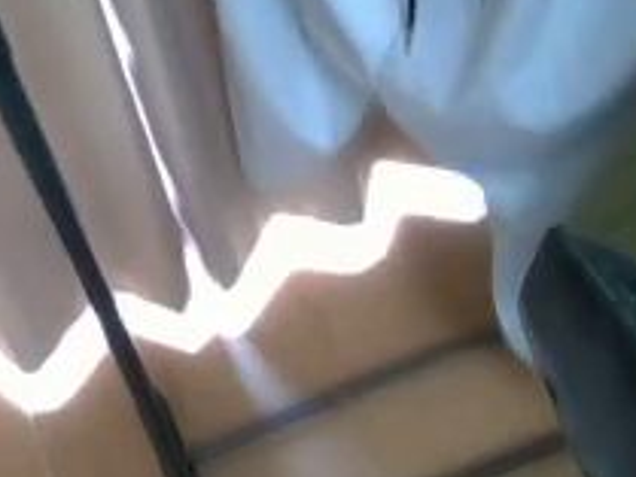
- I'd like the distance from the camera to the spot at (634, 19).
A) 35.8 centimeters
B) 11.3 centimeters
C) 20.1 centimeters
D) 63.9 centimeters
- D
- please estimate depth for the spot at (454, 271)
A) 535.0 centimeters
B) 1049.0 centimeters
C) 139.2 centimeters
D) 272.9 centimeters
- C
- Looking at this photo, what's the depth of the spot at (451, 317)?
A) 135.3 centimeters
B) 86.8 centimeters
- A
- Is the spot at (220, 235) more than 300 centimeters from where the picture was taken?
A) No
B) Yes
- A
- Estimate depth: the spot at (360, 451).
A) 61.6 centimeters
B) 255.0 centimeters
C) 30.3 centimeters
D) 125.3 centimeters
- D
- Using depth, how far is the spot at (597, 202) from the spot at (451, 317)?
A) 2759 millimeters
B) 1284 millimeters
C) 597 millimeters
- C
